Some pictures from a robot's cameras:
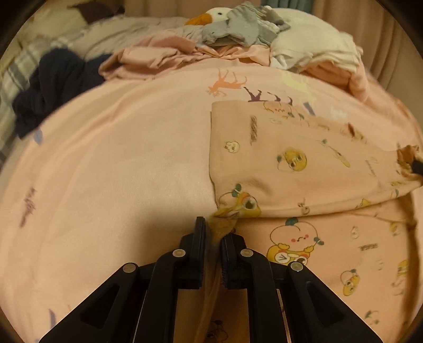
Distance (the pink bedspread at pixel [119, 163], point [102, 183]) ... 1.0 inches.
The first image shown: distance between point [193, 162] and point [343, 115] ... 11.9 inches.
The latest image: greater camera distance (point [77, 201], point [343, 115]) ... Point [343, 115].
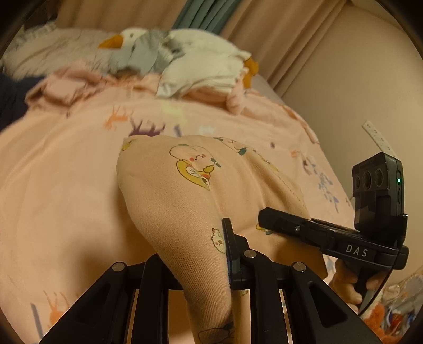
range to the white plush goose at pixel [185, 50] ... 17.5 inches.
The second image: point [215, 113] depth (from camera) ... 18.5 inches.
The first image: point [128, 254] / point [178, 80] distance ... 9.7 inches.
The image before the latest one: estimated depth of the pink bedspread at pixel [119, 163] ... 5.4 inches.
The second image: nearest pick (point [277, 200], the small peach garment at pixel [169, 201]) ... The small peach garment at pixel [169, 201].
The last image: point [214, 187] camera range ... 5.3 inches.
